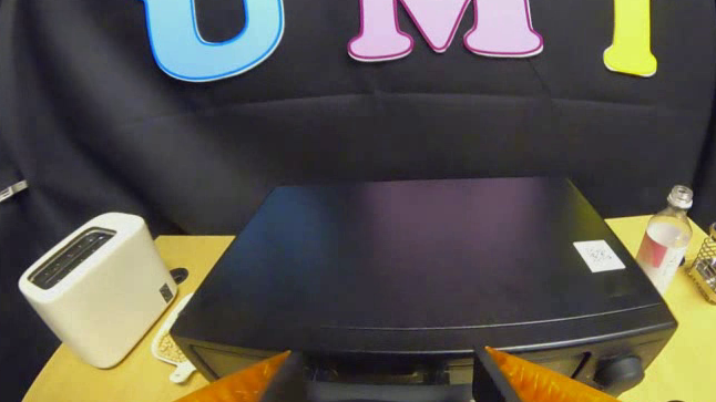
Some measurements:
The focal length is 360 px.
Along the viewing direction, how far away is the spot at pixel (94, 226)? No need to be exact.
The depth is 440 mm.
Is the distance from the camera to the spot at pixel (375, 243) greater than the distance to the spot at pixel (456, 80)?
nope
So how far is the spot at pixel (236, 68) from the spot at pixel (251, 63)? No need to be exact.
30 mm
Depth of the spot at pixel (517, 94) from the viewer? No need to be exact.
Roughly 607 mm.
